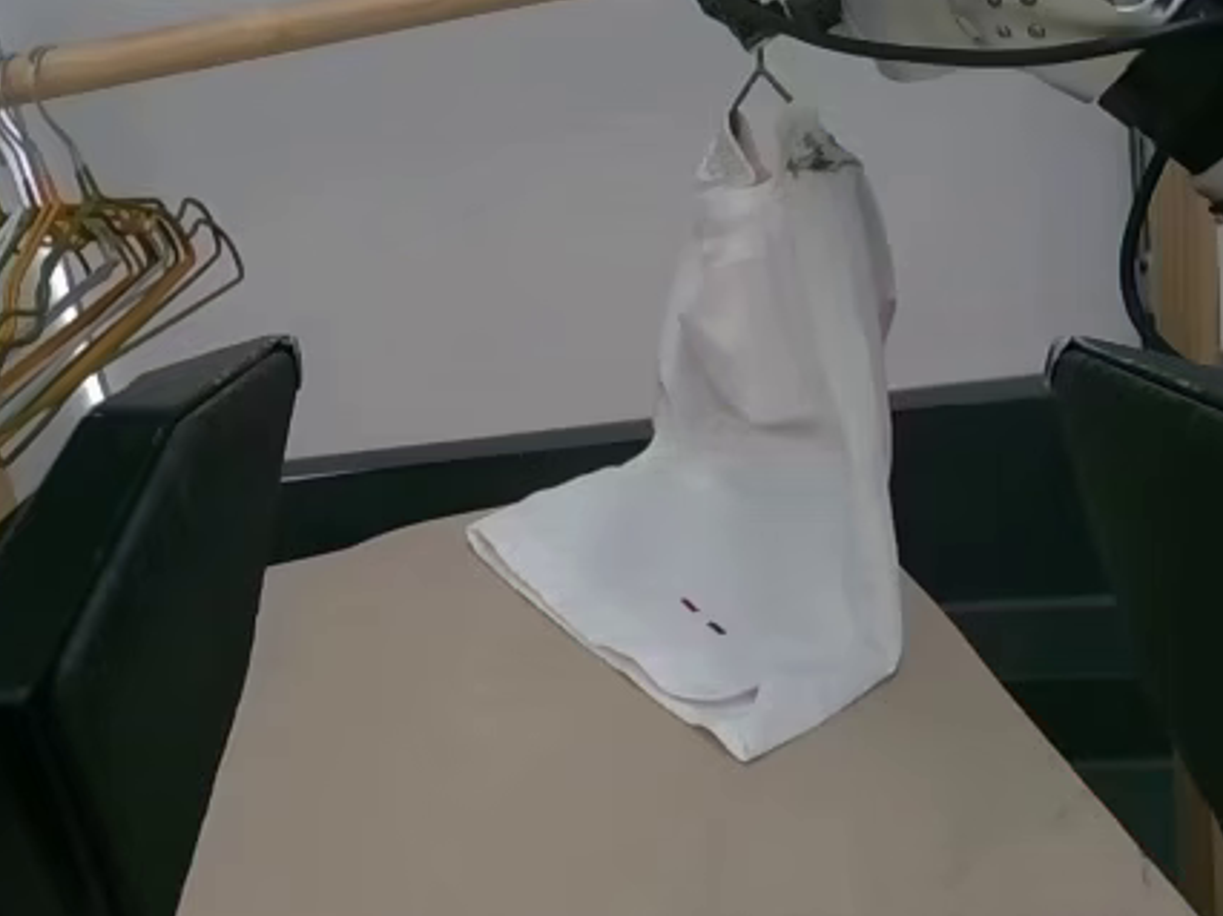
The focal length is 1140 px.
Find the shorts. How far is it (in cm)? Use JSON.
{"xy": [753, 455], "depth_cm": 63.9}
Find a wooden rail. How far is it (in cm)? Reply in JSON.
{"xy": [363, 10], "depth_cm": 65.4}
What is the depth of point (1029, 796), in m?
0.392
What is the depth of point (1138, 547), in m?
0.090
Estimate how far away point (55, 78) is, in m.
0.629
